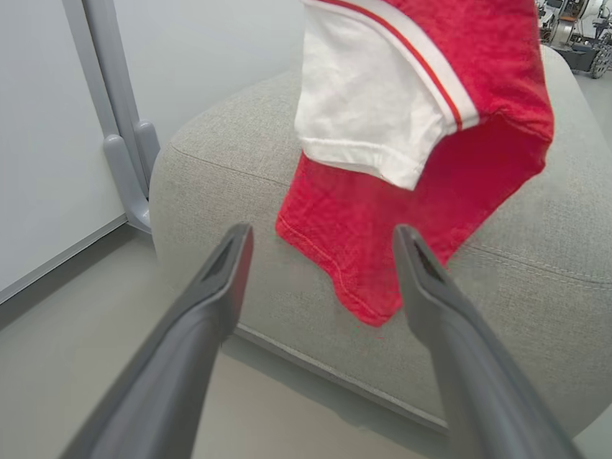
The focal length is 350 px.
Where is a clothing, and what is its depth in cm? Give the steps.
Pixel: (423, 122)
Edge pixels: (297, 132), (544, 156)
Apparent span = √((544 − 297)² + (156 − 132)²) = 248 px
Real span ≈ 17.1 cm
Distance = focal length × real span / apparent span = 350 × 17.1 / 248 = 24.1 cm
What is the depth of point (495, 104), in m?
0.215
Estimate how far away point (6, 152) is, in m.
0.472
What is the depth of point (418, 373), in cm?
34.3
